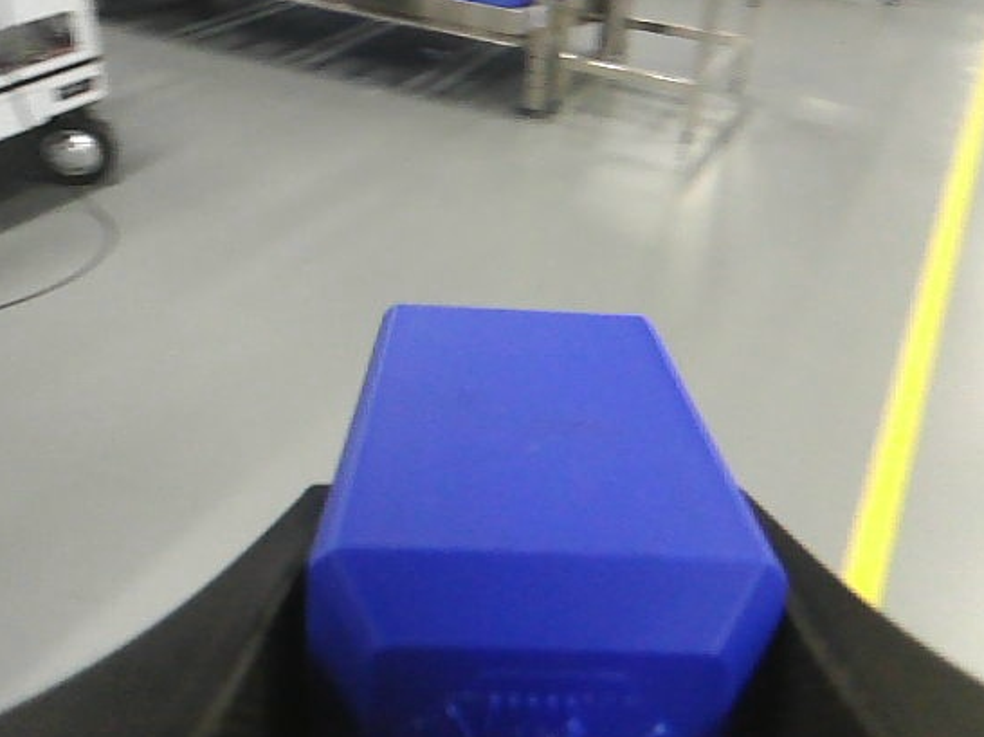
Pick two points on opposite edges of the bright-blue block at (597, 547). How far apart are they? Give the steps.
Real size ≈ 4.7 cm
Opposite edges: (314, 547), (768, 547)
Size in the image = 768 - 314 = 454 px
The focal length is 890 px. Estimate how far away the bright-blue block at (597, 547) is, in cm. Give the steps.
Distance = focal length · real size / size in the image = 890 · 4.7 / 454 = 9.2 cm
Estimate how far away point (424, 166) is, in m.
2.60
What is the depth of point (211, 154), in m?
2.58
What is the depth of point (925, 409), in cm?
179.6
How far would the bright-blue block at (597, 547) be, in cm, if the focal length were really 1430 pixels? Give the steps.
Distance = focal length · real size / size in the image = 1430 · 4.7 / 454 = 14.8 cm
